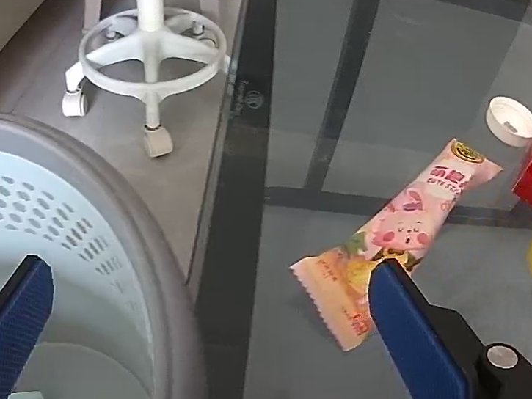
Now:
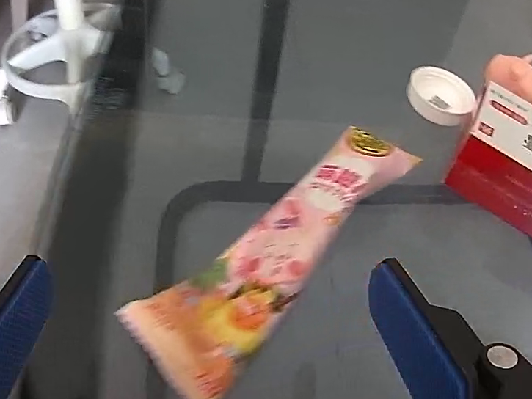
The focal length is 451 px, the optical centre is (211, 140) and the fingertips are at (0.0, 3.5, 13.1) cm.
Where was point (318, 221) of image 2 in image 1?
[435, 206]
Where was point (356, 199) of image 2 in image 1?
[461, 192]
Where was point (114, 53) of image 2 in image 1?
[247, 59]
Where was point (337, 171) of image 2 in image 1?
[447, 170]
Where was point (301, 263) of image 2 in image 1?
[426, 235]
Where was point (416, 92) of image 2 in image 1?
[493, 117]
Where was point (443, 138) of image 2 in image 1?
[513, 156]
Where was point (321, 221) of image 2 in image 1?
[438, 206]
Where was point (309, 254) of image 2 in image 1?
[430, 229]
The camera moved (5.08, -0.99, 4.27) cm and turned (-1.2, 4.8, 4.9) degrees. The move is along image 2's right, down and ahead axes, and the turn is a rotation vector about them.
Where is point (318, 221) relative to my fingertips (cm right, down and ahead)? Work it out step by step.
In image 1: (435, 206)
Lens distortion: too large to triangulate
Depth by eye: about 14.8 cm
Right of the camera = (x - centre x) * depth / focal length = (318 - 211) * 14.8 / 451 = 3.5 cm
Down from the camera = (y - centre y) * depth / focal length = (221 - 140) * 14.8 / 451 = 2.7 cm
Offset = (right, down, depth) - fingertips = (3.5, 2.7, 14.8) - (0.0, 3.5, 13.1) = (3.5, -0.8, 1.7) cm
If I closed now, would that point be between the fingertips? no
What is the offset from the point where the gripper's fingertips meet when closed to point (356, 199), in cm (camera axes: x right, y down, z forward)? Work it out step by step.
In image 1: (461, 192)
Lens distortion: too large to triangulate
Depth by eye: about 15.4 cm
Right of the camera: about 5.2 cm
Down from the camera: about 2.1 cm
Offset = (right, down, depth) - fingertips = (5.2, 2.1, 15.4) - (0.0, 3.5, 13.1) = (5.2, -1.4, 2.3) cm
If I closed now, would that point be between the fingertips? no
